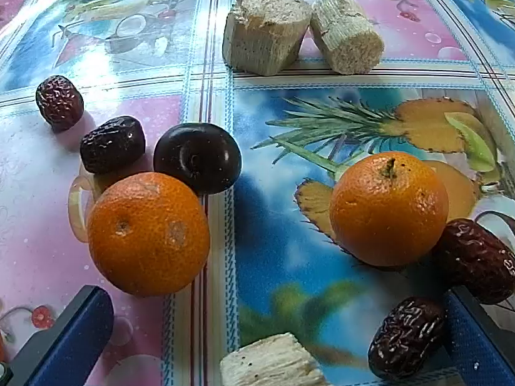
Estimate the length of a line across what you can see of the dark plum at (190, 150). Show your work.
Physical span ≈ 2.8 cm
Opposite edges: (163, 135), (237, 176)
Span in pixels = √((237 - 163)² + (176 - 135)²) = 85 px
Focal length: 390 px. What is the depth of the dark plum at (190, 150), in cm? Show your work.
Depth = focal length · physical span / span in pixels = 390 · 2.8 / 85 = 12.8 cm
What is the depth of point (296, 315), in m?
0.11
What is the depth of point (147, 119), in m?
0.16
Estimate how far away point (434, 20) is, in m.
0.21
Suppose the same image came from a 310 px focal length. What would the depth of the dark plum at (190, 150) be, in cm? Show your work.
Depth = focal length · physical span / span in pixels = 310 · 2.8 / 85 = 10.2 cm
